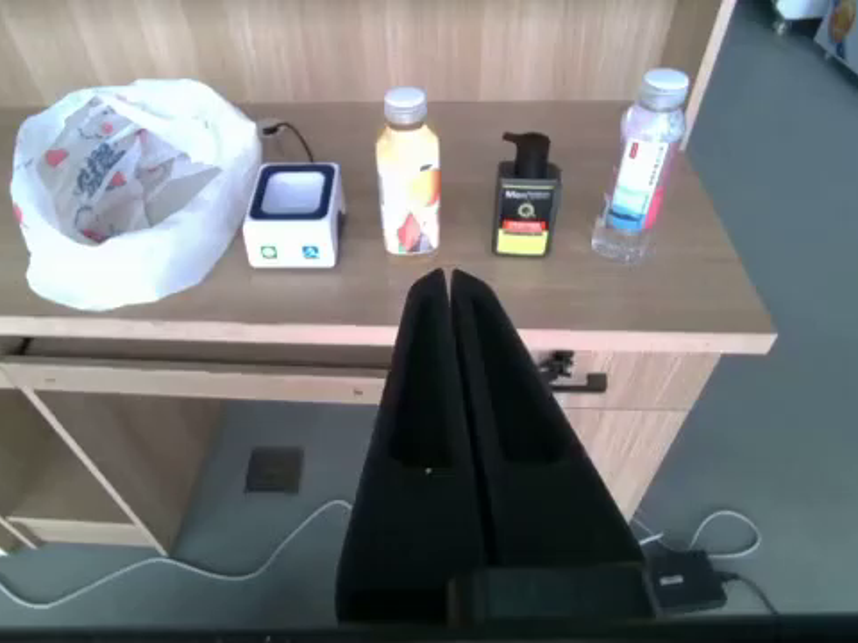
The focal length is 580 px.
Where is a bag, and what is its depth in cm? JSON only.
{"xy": [138, 152], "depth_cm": 74.7}
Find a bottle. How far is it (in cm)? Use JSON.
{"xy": [655, 116], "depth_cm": 50.8}
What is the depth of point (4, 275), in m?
0.664
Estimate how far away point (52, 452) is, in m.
1.159
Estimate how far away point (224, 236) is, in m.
0.648
